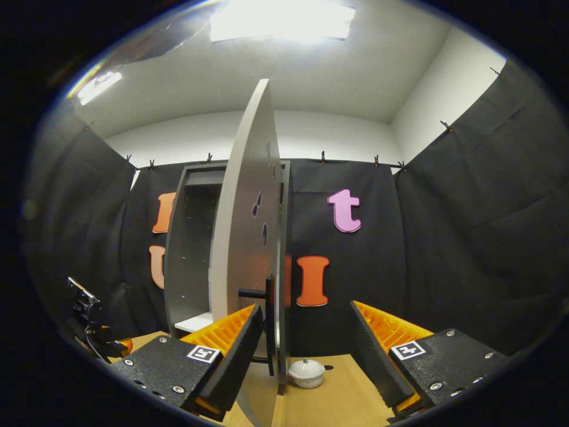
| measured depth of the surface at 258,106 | 0.227 meters |
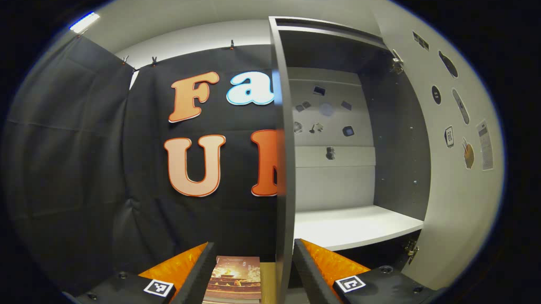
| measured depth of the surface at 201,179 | 0.686 meters |
